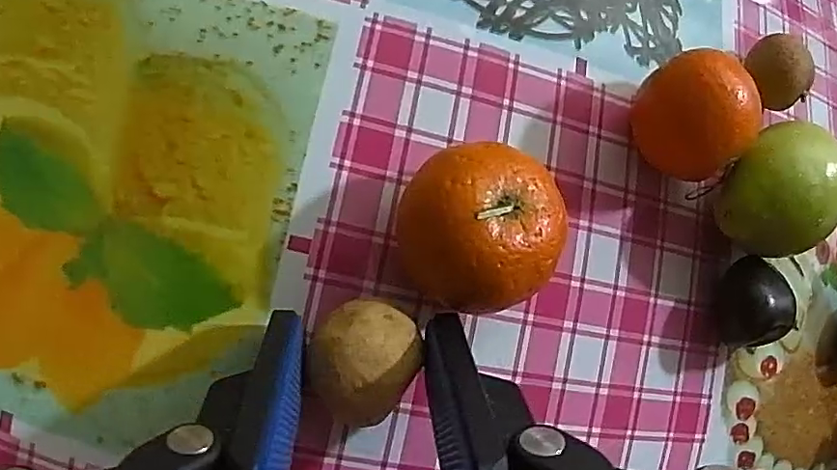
Q1. Using the usual image convention with the origin at the top-left corner, which has a greater row index: the small tan fruit near [366, 347] or the green apple near [784, 195]?
A1. the small tan fruit

Q2. Which of the small tan fruit near [366, 347] or the green apple near [784, 195] has the larger y coordinate if y increases downward in the image?
A2. the small tan fruit

Q3. Sliding the small tan fruit near [366, 347] toward the green apple near [784, 195]? Push it right or left, as the camera sees it?
A3. right

Q4. Would moving the small tan fruit near [366, 347] a bit to the left, as the camera sees it, bring it sideways closer to the green apple near [784, 195]?
A4. no

